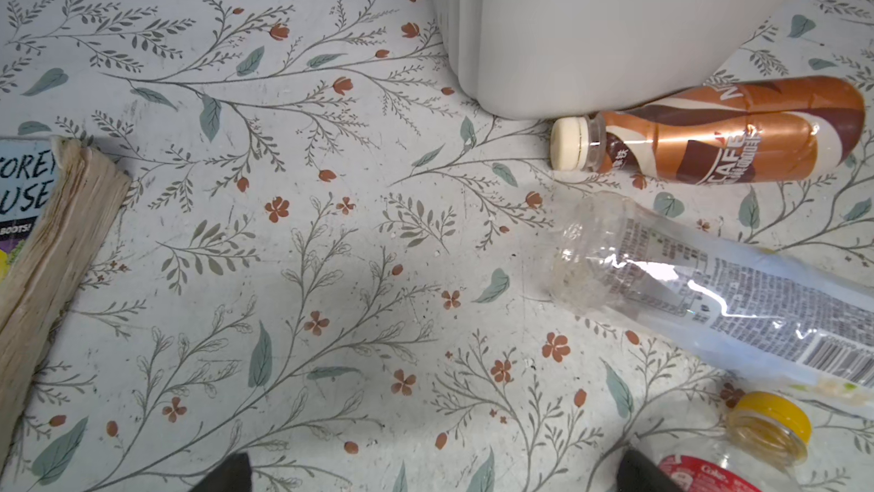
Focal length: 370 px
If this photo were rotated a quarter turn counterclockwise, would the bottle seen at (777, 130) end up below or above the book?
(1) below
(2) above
2
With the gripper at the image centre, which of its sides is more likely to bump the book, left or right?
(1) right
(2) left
2
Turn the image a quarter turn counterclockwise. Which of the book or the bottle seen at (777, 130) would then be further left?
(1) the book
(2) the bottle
2
